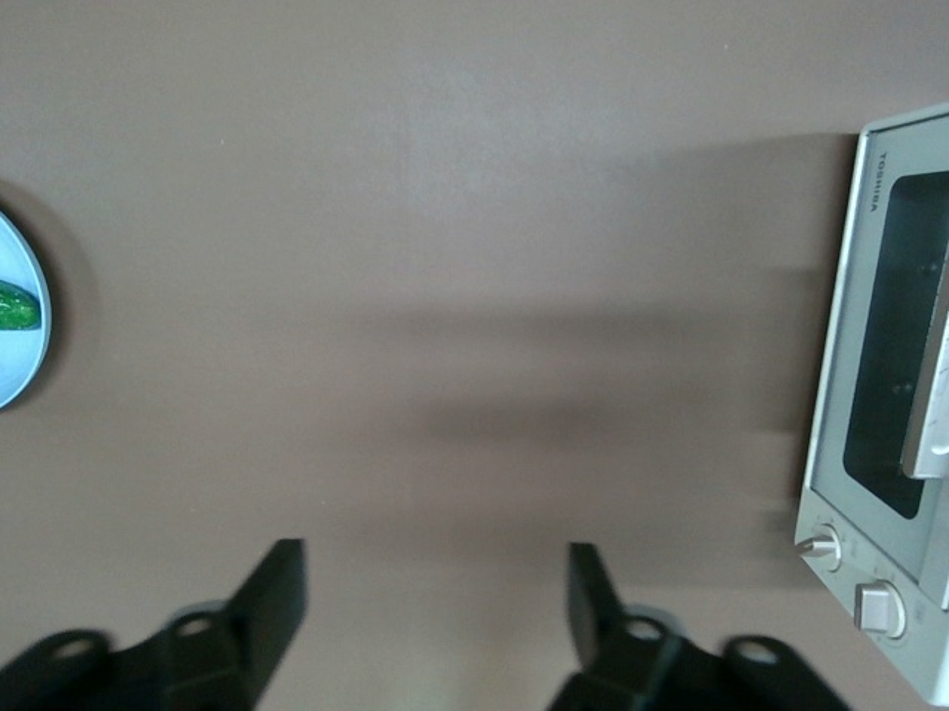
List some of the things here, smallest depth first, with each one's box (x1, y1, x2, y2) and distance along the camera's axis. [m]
- green cucumber: [0, 281, 40, 330], 0.496 m
- light blue plate: [0, 213, 52, 407], 0.520 m

